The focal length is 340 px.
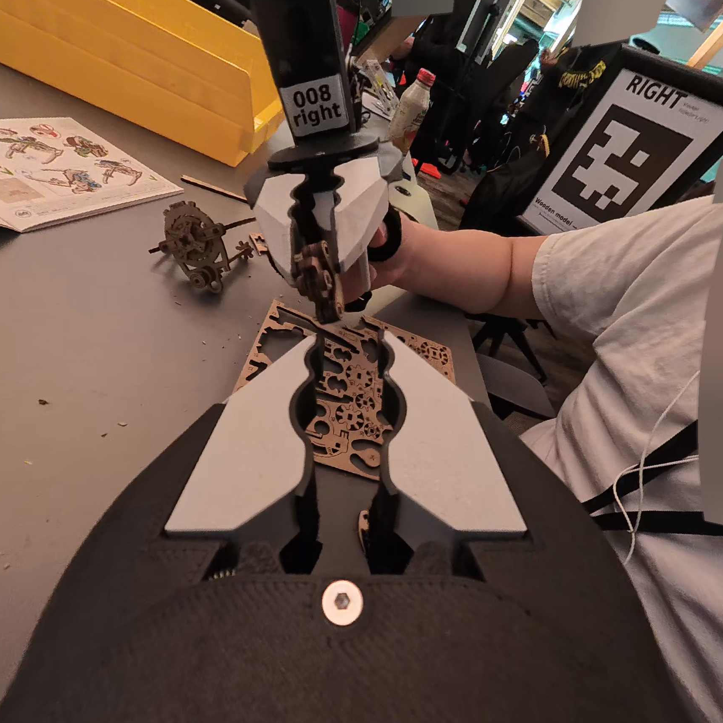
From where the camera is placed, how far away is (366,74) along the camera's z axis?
45.28 inches

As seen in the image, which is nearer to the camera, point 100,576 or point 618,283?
point 100,576

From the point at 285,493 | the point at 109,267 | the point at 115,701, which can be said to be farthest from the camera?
the point at 109,267

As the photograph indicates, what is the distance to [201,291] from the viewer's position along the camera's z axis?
0.27m

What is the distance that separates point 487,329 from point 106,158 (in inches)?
32.76

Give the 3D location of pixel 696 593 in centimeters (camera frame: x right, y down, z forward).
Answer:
(21.1, 14.6, 21.7)

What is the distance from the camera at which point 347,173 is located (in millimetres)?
180

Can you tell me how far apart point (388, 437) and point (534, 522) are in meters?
0.19

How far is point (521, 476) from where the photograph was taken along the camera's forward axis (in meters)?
0.07

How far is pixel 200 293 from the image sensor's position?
0.879 ft

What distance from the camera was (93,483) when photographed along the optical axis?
0.16 meters

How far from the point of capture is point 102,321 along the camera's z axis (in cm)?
21.6

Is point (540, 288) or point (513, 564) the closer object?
point (513, 564)

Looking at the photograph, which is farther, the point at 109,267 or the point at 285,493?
the point at 109,267

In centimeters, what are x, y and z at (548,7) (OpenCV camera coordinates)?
(256.3, -487.3, 482.6)

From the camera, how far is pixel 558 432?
36.6 cm

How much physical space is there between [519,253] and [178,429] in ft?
1.30

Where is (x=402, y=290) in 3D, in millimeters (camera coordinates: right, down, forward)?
(46, -82, 398)

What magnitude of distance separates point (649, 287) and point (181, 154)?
50.6 cm

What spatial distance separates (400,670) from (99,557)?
54mm

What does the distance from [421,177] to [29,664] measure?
3858 mm

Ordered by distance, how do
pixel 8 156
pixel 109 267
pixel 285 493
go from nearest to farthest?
pixel 285 493 < pixel 109 267 < pixel 8 156

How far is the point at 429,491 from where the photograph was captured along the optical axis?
0.231 feet
